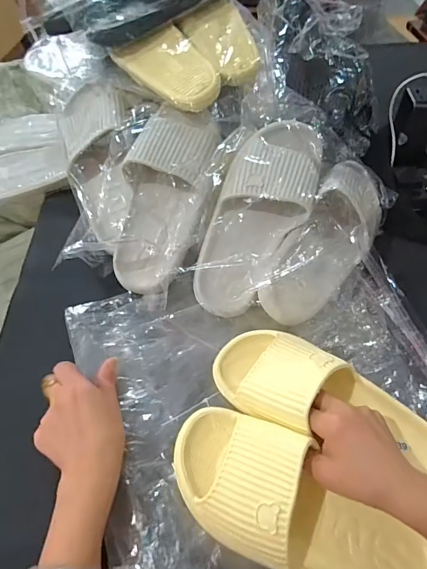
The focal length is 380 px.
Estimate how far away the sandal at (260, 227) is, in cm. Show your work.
Opposite edges: (293, 120), (225, 317)
True size ≈ 26.1 cm
Size in the image = √((293 - 225)² + (317 - 120)²) = 208 px
Depth = focal length × true size / size in the image = 380 × 26.1 / 208 = 47.7 cm
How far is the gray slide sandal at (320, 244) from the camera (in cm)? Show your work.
Opposite edges: (370, 172), (280, 324)
True size ≈ 22.8 cm
Size in the image = √((370 - 280)² + (324 - 172)²) = 177 px
Depth = focal length × true size / size in the image = 380 × 22.8 / 177 = 48.9 cm
